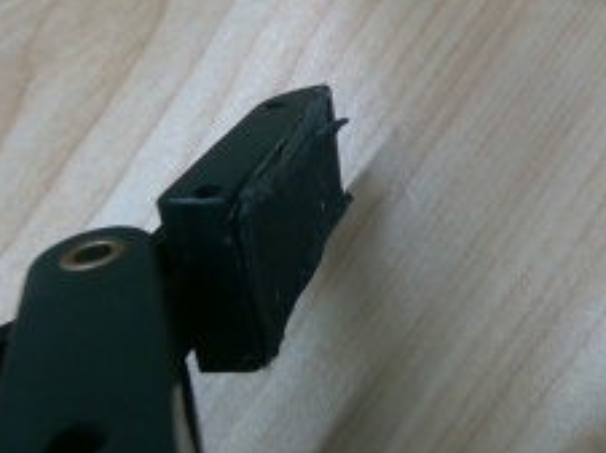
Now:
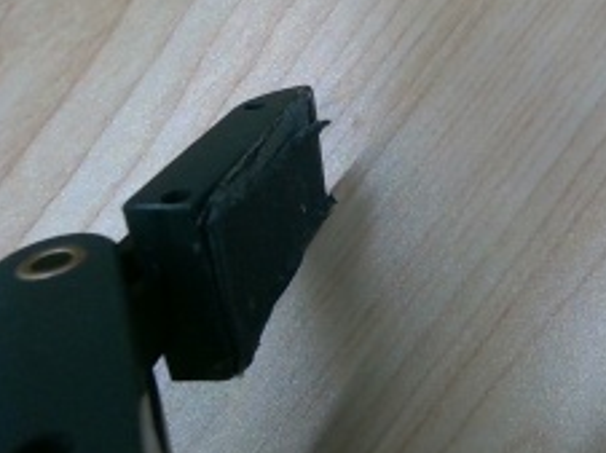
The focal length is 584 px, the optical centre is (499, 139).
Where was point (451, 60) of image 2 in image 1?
[486, 70]
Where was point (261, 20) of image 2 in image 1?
[294, 32]
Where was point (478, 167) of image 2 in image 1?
[518, 176]
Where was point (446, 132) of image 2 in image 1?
[484, 142]
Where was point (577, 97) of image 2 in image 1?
out of view
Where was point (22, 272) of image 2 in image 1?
on the gripper
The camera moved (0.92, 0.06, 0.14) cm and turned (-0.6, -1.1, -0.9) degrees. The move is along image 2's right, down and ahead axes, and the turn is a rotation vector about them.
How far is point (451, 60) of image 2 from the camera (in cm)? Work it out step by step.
Match in image 1: (486, 70)
Lens distortion: small
With the camera's turn undone = (486, 70) rotated by (0.6, 1.1, 0.9) degrees = (498, 64)
Disparity in x = 498 - 451 = 47 px
Pixels from centre = 498 - 499 = -1 px
Depth = (focal length * move right - pixels from centre * move ahead) / disparity = (584 * 0.92 - (-1) * 0.14) / 47 = (537.28 - (-0.14)) / 47 = 537.42 / 47 = 11.4 cm
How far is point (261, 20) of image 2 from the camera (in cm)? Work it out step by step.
Match in image 1: (294, 32)
Lens distortion: small
With the camera's turn undone = (294, 32) rotated by (0.6, 1.1, 0.9) degrees = (308, 23)
Disparity in x = 308 - 261 = 47 px
Pixels from centre = 308 - 499 = -191 px
Depth = (focal length * move right - pixels from centre * move ahead) / disparity = (584 * 0.92 - (-191) * 0.14) / 47 = (537.28 - (-26.74)) / 47 = 564.02 / 47 = 12.0 cm
